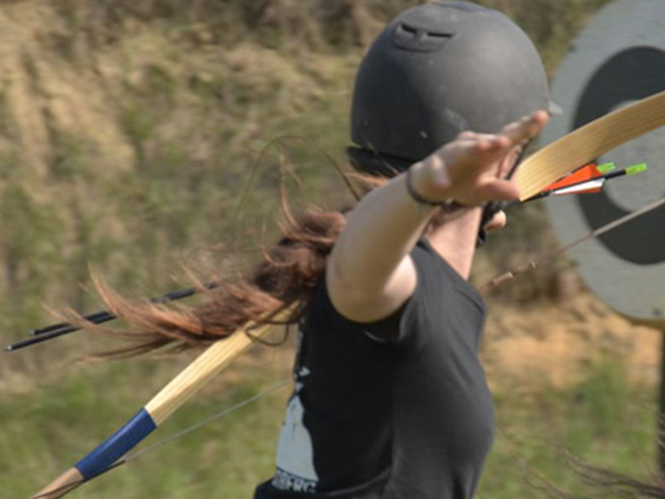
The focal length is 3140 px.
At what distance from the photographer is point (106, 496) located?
1510 cm

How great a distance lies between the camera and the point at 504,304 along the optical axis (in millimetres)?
17806

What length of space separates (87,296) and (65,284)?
15 centimetres

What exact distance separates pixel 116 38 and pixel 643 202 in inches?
306

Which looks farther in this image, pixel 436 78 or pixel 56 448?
pixel 56 448

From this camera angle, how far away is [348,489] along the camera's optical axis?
427 cm

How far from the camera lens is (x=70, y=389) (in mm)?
16388

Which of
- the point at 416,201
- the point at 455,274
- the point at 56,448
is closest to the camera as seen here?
the point at 416,201

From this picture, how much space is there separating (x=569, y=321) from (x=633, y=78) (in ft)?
22.0

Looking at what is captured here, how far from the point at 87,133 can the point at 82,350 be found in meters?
1.62

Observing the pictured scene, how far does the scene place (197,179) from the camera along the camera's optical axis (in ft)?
58.6

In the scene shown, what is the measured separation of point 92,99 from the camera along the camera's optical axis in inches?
708

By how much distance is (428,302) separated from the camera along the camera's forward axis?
417 centimetres

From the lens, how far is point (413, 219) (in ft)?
12.3

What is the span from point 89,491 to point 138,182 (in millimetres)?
2966

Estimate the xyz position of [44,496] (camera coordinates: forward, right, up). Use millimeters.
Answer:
(5077, -464, -398)

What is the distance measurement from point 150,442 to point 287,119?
3232mm

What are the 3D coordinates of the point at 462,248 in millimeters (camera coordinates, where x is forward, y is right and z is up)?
(4627, 191, 1)

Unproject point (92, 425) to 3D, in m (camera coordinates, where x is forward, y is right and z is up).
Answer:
(16.18, -1.23, -0.90)

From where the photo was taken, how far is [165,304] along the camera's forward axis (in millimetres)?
5102

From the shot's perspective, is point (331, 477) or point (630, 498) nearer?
point (331, 477)

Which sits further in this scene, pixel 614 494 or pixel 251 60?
pixel 251 60

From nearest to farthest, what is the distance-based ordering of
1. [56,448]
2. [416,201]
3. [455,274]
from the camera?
[416,201] < [455,274] < [56,448]
